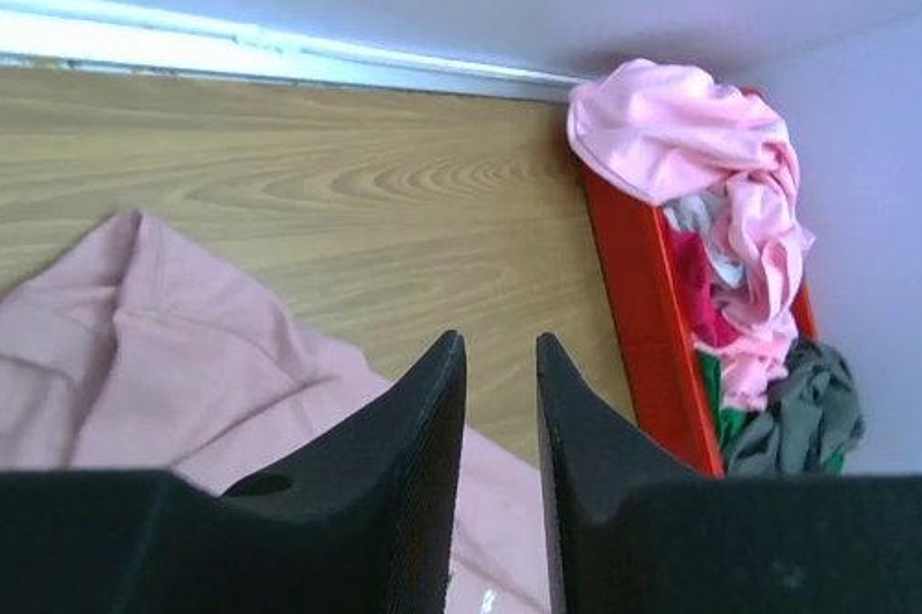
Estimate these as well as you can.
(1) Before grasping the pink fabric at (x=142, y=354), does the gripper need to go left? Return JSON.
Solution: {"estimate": true}
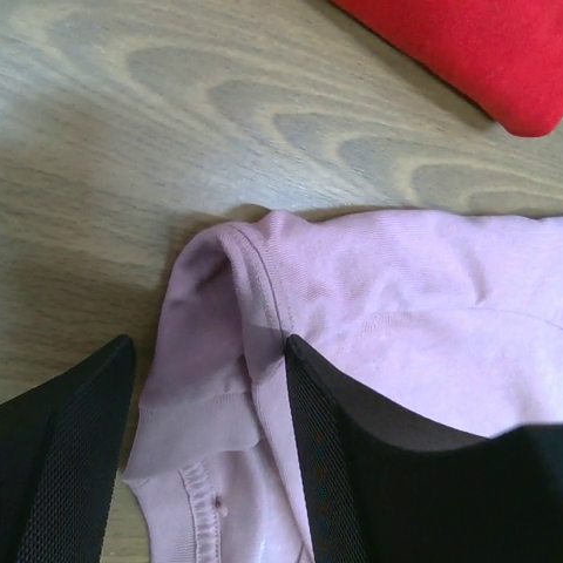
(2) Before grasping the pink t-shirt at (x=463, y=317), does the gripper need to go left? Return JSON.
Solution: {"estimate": false}
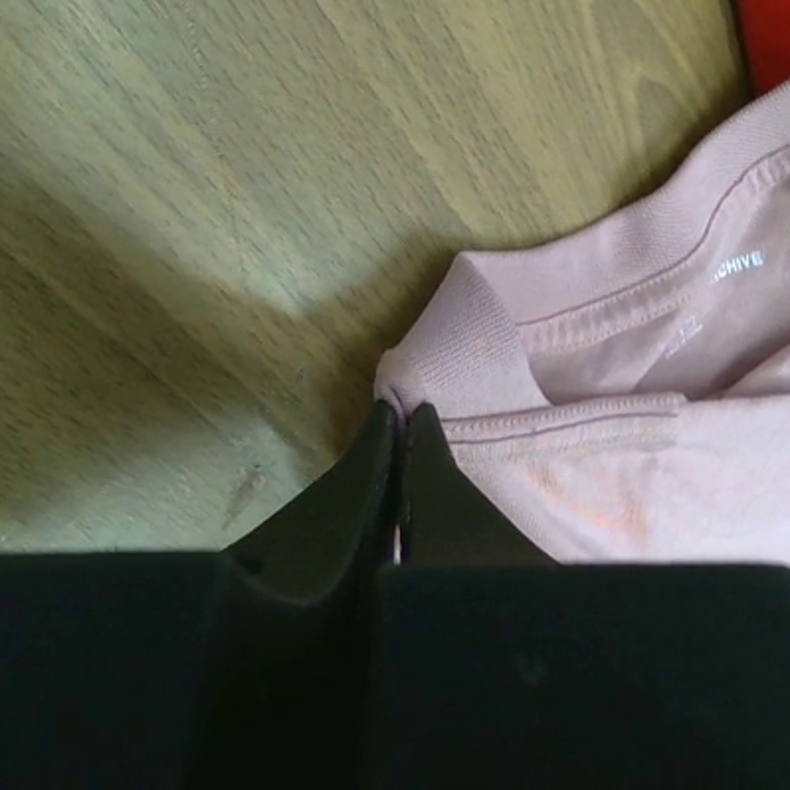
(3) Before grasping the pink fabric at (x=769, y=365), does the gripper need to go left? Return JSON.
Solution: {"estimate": false}
